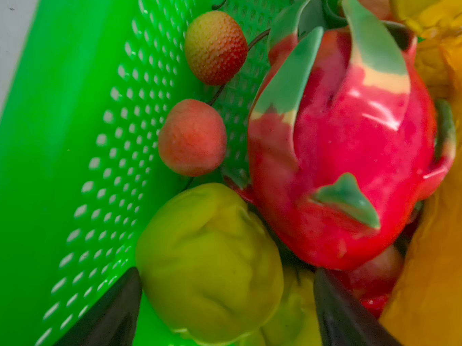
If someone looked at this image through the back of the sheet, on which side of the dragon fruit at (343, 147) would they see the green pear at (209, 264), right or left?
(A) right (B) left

A

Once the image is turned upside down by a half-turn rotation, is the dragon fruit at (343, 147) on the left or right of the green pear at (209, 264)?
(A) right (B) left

B

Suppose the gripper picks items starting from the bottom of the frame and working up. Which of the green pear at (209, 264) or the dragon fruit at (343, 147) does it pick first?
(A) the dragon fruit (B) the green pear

B

